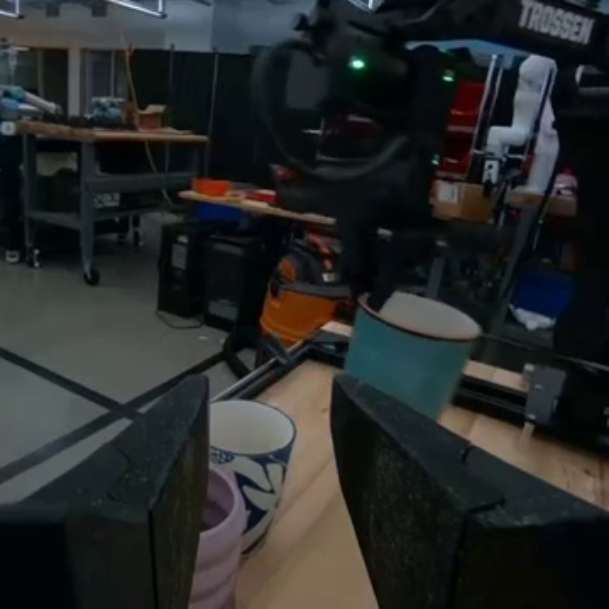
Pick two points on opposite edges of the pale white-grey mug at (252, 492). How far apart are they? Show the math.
True size ≈ 11.8 cm
Edges: (252, 401), (252, 550)
Size in the image = 550 − 401 = 149 px
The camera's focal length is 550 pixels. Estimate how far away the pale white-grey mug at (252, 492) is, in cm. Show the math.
Distance = focal length × true size ÷ size in the image = 550 × 11.8 ÷ 149 = 43.6 cm
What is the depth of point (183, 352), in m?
2.91
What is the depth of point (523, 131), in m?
2.24
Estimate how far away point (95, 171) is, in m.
3.83
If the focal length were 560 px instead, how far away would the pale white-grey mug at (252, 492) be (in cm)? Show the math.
Distance = focal length × true size ÷ size in the image = 560 × 11.8 ÷ 149 = 44.3 cm
